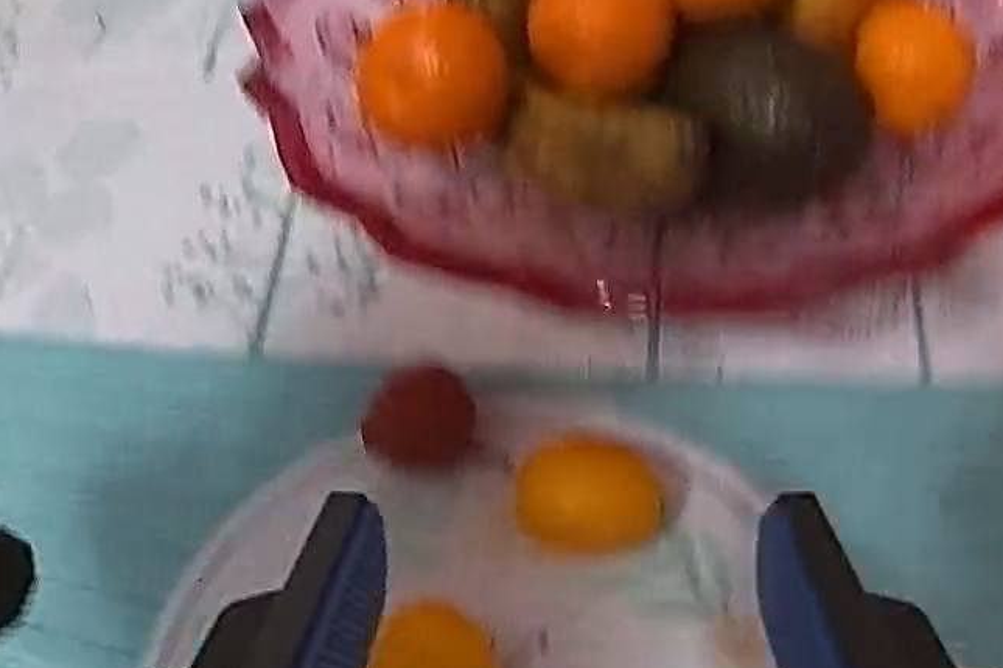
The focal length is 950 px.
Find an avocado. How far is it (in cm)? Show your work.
Location: (778, 106)
Edges: (717, 23), (813, 194)
Apparent span = √((813 − 717)² + (194 − 23)²) = 196 px
Real span ≈ 5.6 cm
Depth = focal length × real span / apparent span = 950 × 5.6 / 196 = 27.1 cm
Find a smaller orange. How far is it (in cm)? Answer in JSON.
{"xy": [916, 56], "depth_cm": 25.6}
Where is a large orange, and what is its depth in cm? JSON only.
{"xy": [605, 28], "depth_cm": 26.4}
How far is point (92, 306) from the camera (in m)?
0.317
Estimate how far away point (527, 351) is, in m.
0.284
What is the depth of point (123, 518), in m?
0.267
